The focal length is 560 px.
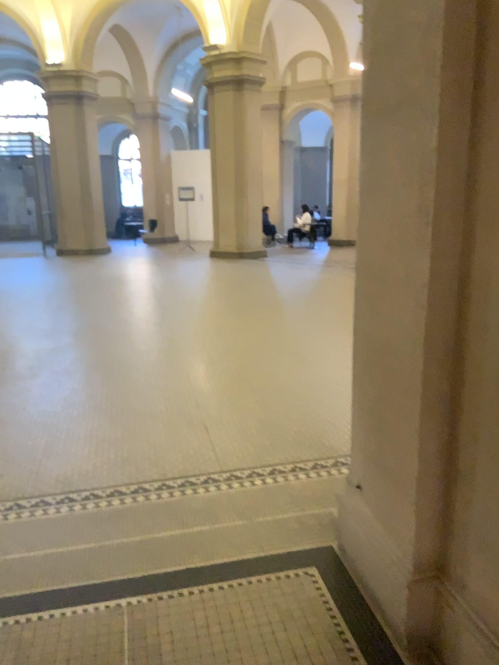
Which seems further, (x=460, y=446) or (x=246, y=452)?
(x=246, y=452)

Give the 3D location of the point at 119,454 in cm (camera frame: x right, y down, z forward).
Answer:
(-78, 78, 336)

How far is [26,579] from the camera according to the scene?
2262 mm

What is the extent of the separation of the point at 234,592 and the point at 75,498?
1.10 metres

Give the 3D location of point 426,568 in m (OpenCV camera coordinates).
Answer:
(0.60, 0.82, 1.87)

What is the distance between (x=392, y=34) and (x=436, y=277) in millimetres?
795

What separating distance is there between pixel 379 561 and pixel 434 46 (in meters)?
1.69

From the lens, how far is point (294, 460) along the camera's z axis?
327 cm

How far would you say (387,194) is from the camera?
6.05ft

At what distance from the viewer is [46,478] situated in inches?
122

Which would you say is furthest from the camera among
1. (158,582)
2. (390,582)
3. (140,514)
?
(140,514)

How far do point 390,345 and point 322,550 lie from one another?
1.07 m

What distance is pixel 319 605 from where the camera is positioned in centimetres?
209

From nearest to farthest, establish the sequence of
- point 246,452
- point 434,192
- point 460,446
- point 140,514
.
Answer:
point 434,192 < point 460,446 < point 140,514 < point 246,452

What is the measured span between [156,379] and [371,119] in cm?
326

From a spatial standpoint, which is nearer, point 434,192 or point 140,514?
point 434,192

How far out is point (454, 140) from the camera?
1.56 meters

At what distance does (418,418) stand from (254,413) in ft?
7.49

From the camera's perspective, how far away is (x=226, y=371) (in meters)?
4.87

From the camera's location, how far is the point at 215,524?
8.66 feet

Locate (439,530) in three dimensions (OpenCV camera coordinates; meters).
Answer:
(0.63, 0.68, 1.85)

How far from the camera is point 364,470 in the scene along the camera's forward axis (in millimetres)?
2211

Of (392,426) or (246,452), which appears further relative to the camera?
(246,452)
